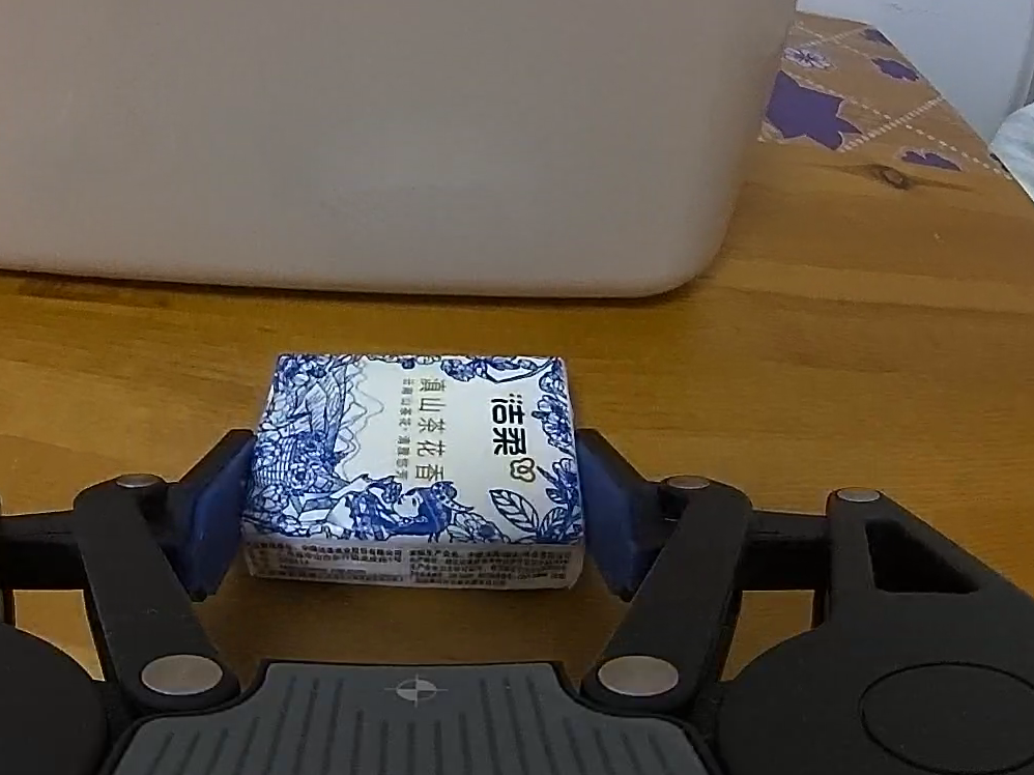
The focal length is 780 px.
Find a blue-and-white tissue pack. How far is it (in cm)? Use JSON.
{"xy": [410, 472], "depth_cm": 12.7}
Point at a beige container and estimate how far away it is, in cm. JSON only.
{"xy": [273, 41], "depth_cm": 15.2}
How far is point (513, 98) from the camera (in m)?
0.161
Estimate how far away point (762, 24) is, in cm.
15.1
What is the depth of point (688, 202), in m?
0.182
